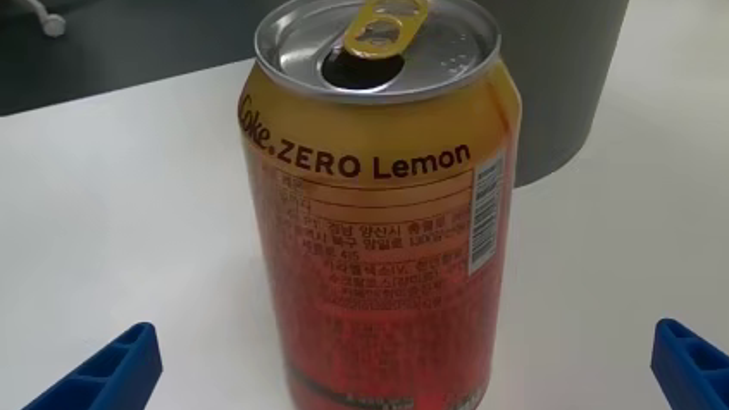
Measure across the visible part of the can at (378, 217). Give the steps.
Actual size ≈ 6.1 cm
Opposite edges: (261, 238), (511, 194)
Apparent size = √((511 − 261)² + (238 − 194)²) = 254 px
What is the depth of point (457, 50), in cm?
15.0
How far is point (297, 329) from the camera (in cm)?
17.6
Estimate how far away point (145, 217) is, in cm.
28.8
